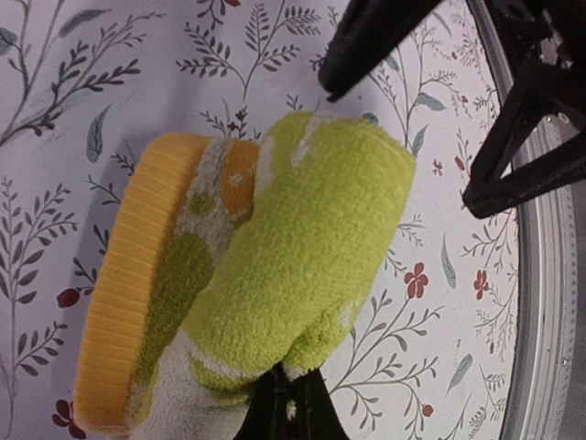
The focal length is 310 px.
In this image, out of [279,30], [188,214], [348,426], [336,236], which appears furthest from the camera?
[279,30]

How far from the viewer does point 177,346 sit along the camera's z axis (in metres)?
0.08

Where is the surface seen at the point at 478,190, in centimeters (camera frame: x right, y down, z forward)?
(7.1, -1.0, 10.3)

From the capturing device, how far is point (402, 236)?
0.495 ft

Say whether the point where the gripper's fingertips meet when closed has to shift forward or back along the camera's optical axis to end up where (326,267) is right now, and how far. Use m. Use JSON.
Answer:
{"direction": "back", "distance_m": 0.022}

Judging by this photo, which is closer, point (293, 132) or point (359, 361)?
point (293, 132)

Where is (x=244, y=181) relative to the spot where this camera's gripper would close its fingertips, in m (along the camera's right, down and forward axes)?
(-0.015, -0.062, 0.004)

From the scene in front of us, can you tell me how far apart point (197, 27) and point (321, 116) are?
98mm

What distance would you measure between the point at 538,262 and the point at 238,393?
0.27 meters

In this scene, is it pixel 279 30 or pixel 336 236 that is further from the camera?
pixel 279 30

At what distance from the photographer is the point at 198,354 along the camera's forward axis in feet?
0.24

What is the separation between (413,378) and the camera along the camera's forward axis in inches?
5.54

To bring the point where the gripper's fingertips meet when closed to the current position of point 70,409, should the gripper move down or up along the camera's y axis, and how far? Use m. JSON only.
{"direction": "down", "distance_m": 0.021}

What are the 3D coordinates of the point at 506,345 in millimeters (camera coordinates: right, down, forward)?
(160, 96, 179)

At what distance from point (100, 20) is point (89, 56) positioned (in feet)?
0.07

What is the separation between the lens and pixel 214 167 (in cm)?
9.7

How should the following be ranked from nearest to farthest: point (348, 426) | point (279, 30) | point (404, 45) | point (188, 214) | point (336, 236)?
point (336, 236), point (188, 214), point (348, 426), point (279, 30), point (404, 45)

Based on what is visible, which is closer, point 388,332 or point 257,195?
point 257,195

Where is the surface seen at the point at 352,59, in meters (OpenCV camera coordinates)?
(0.014, -0.035, 0.063)

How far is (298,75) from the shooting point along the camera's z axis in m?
0.14

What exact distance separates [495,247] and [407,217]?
0.09m

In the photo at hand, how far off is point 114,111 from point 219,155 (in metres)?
0.05

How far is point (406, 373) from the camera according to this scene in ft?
0.46

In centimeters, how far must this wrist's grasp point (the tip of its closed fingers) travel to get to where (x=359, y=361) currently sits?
5.0

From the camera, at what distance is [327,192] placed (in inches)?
2.79

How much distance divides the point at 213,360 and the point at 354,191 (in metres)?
0.06

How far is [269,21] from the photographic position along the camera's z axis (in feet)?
0.47
